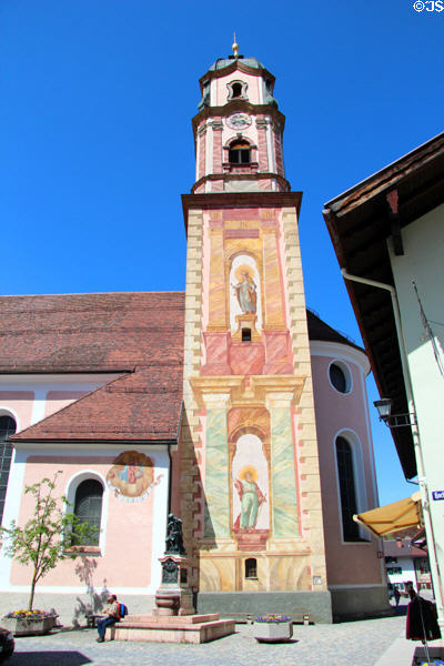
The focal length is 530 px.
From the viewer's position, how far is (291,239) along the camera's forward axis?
20250 mm

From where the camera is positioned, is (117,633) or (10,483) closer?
(117,633)

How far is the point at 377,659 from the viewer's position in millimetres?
8289

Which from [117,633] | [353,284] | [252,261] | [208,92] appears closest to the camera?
[353,284]

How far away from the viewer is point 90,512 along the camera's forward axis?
50.7 ft

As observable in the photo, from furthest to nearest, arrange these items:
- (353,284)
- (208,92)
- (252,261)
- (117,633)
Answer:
(208,92), (252,261), (117,633), (353,284)

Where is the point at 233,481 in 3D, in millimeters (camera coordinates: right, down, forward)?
(360, 4577, 16234)

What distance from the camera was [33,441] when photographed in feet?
50.9

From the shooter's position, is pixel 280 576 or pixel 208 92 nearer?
pixel 280 576

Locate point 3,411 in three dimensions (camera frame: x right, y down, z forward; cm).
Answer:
(-776, 278, 1870)

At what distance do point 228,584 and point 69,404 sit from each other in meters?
7.61

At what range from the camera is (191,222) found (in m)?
20.8

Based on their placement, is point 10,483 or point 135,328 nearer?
point 10,483

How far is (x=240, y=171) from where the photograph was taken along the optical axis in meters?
22.5

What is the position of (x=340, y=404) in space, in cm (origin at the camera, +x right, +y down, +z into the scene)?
(434, 263, 1930)

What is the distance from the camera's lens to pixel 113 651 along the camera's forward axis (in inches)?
384

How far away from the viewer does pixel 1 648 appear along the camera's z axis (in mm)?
8414

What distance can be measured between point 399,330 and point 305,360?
33.0 feet

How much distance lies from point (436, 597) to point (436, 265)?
4473 millimetres

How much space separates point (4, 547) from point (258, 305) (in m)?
11.1

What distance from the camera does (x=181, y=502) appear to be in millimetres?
15984

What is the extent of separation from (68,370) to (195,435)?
5.45 m

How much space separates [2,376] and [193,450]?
7.63 m
